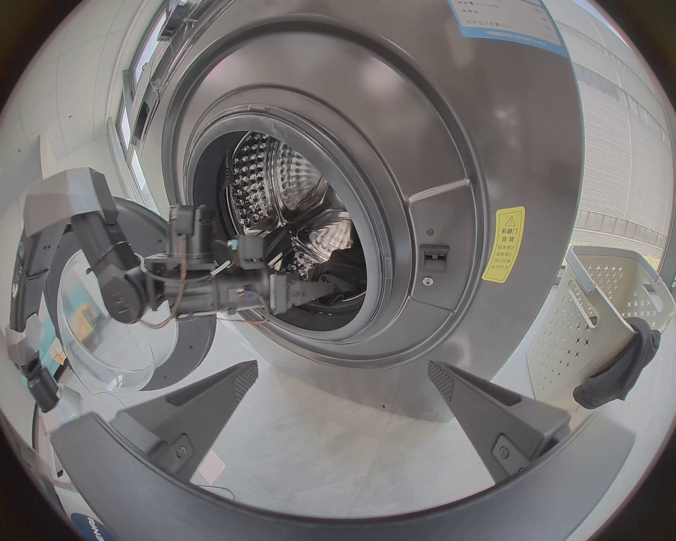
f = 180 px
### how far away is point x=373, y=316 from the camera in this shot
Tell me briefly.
7.7 inches, roughly.

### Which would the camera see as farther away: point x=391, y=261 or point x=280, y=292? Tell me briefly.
Looks like point x=280, y=292.

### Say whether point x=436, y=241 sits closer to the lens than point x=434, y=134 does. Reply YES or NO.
NO

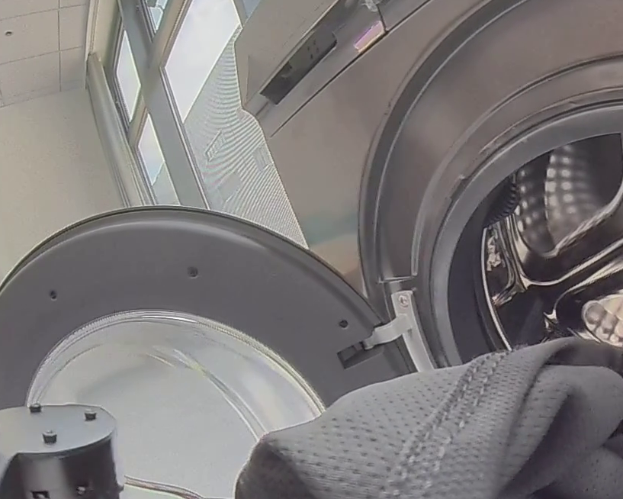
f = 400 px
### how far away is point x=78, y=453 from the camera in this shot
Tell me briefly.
4.8 inches, roughly.

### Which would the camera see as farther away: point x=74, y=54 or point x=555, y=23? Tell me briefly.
Looks like point x=74, y=54.

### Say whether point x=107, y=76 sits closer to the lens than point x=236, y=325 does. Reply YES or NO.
NO

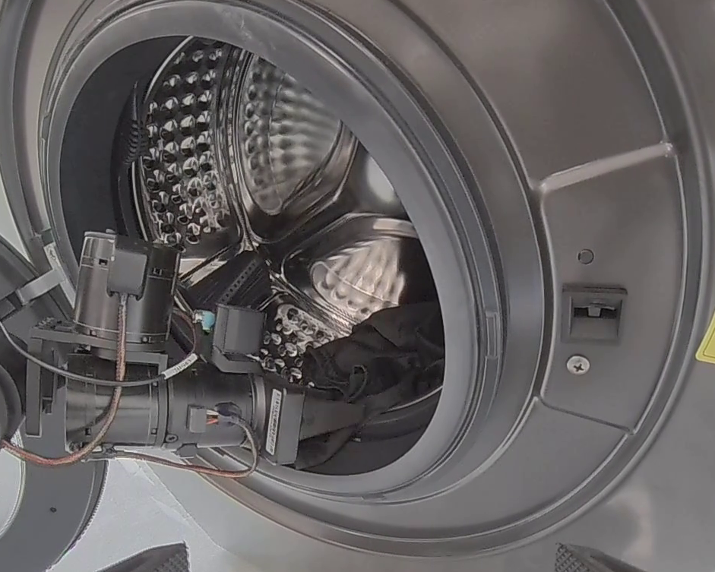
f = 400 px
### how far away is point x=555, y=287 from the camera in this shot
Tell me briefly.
5.1 inches, roughly.

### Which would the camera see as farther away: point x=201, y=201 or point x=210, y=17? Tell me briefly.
Looks like point x=201, y=201.

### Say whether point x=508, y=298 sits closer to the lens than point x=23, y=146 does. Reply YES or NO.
YES

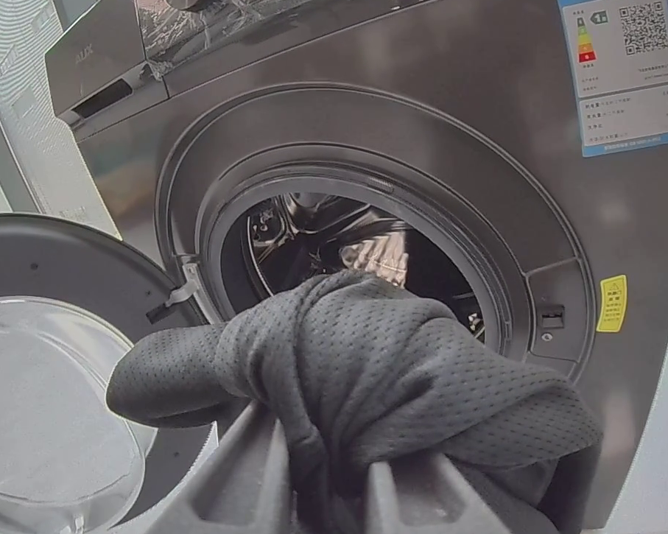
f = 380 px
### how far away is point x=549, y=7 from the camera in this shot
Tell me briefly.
6.4 inches, roughly.

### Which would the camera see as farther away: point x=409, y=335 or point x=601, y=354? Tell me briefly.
Looks like point x=601, y=354.

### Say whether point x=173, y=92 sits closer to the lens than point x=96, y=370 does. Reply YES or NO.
YES

